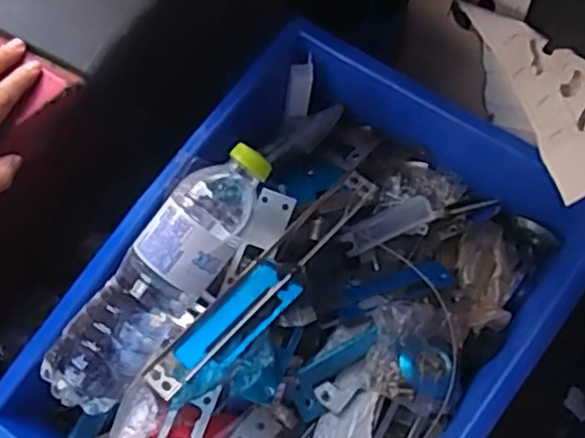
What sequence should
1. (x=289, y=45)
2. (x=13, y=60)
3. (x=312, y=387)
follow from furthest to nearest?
1. (x=289, y=45)
2. (x=312, y=387)
3. (x=13, y=60)

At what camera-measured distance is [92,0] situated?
19.50 inches

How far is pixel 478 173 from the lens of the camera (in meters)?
0.578

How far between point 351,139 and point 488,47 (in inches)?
5.58

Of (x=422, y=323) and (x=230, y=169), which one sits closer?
(x=230, y=169)

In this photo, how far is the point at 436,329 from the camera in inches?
21.71

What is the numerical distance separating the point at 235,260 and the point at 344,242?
10.3 centimetres

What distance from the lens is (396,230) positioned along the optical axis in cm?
59.8

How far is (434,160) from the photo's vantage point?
1.960ft

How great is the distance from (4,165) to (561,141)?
1.291ft

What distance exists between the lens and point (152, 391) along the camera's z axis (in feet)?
1.625

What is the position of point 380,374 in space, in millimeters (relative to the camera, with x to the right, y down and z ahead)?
(67, 119, 513)

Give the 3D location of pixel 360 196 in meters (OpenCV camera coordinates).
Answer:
(0.057, -0.019, 0.565)

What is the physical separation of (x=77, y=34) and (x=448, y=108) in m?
0.290

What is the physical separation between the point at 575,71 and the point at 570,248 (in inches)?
6.19

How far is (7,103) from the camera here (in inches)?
17.92

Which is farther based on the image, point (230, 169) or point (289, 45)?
point (289, 45)

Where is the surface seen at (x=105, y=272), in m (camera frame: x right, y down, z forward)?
(-0.145, 0.042, 0.519)

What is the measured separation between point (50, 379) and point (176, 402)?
100mm

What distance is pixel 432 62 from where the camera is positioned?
65.0cm

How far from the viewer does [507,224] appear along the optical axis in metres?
0.603

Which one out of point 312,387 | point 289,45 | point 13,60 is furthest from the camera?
point 289,45
